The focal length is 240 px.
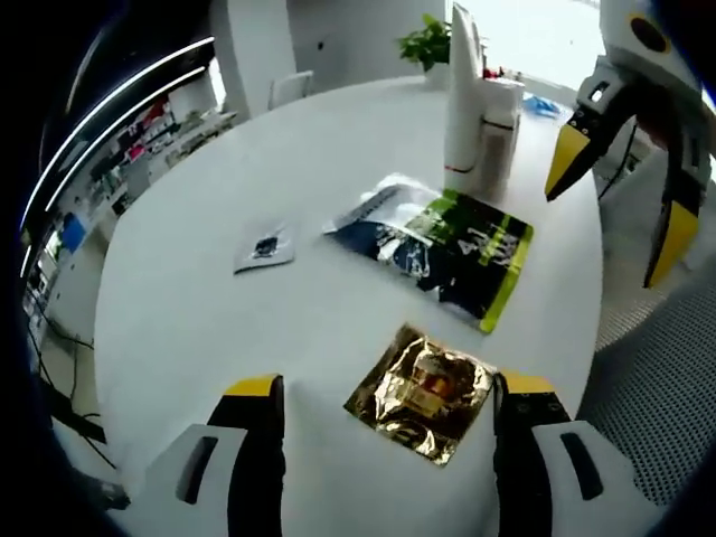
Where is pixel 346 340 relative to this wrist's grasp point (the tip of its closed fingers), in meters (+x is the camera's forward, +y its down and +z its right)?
(0.014, -0.011, -0.018)

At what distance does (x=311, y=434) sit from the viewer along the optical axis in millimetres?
104

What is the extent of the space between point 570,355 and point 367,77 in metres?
3.009

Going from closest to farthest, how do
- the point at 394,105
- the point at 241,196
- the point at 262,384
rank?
the point at 262,384
the point at 241,196
the point at 394,105

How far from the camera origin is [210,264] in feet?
0.631

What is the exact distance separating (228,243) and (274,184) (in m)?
0.110

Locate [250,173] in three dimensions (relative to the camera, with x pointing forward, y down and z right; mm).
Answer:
(313, -163, -211)

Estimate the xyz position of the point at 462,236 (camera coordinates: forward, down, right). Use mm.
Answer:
(179, -31, 64)

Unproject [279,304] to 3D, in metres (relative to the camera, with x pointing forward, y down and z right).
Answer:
(0.158, 0.021, -0.073)

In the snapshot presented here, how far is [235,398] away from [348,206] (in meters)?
0.190

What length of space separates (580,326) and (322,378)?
0.179 meters

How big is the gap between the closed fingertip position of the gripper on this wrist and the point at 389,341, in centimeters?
1.8

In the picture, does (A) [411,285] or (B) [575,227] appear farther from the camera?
(B) [575,227]

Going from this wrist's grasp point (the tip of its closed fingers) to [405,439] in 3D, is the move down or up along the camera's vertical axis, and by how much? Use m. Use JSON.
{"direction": "down", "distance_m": 0.034}

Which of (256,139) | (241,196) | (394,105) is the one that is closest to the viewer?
(241,196)

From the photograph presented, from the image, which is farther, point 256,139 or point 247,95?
point 247,95

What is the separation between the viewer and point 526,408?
0.065 metres

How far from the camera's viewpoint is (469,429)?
10.0 centimetres

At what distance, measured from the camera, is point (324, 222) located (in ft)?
0.686

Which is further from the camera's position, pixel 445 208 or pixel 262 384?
pixel 445 208

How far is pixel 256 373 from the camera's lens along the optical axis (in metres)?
0.127

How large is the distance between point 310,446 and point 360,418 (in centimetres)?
3.3

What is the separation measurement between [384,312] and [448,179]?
0.144 metres

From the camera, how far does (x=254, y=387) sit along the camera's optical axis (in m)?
0.084

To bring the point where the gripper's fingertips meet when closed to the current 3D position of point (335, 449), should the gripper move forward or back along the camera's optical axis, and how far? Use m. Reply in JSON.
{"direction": "back", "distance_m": 0.026}

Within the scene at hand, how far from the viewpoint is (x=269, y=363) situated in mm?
131

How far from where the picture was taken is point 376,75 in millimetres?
1949
